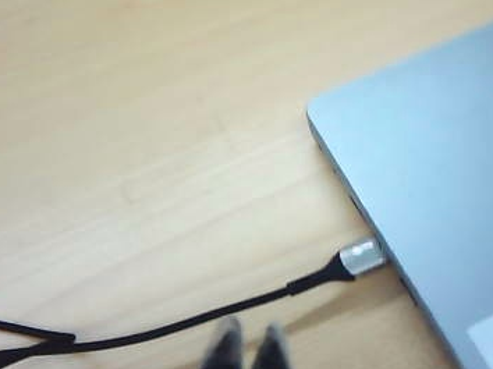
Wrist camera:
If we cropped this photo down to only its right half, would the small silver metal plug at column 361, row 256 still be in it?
yes

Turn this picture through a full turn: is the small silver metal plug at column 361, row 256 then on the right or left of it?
right

